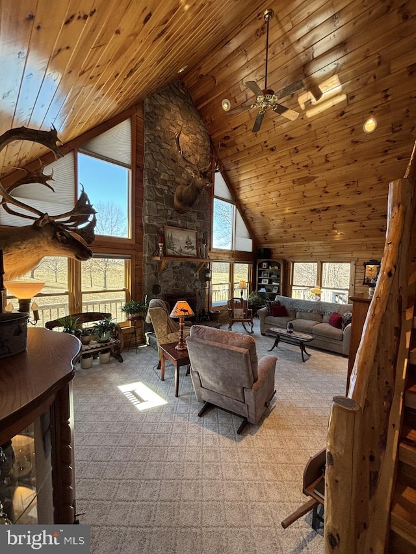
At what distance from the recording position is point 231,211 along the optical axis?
7453mm

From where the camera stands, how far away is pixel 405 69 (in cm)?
357

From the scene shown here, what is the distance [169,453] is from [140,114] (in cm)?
595

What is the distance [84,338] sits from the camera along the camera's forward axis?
12.7 feet

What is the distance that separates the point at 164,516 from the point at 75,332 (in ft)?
9.60

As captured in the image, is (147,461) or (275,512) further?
(147,461)

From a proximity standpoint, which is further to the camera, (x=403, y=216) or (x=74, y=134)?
(x=74, y=134)

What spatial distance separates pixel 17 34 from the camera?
1375 millimetres

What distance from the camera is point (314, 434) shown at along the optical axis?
8.08 ft

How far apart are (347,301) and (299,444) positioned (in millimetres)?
5381

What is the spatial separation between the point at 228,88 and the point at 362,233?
468 cm

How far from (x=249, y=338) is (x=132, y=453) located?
1523 millimetres

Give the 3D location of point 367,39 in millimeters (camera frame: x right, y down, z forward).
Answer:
(2409, -3592, 3520)

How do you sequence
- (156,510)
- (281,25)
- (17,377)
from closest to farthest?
(17,377) < (156,510) < (281,25)

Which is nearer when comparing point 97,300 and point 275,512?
point 275,512

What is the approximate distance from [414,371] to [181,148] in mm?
5817

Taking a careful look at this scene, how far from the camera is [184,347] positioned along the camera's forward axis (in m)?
3.34

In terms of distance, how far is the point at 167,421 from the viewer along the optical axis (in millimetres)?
2619

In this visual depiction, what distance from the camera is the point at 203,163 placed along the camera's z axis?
20.6ft

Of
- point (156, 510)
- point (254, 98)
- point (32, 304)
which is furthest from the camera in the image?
point (254, 98)

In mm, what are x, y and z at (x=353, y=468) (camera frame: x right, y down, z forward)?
(598, 789, 959)

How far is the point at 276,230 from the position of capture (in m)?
7.48

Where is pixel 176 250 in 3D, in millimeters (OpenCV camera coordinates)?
(-760, -642, 5617)
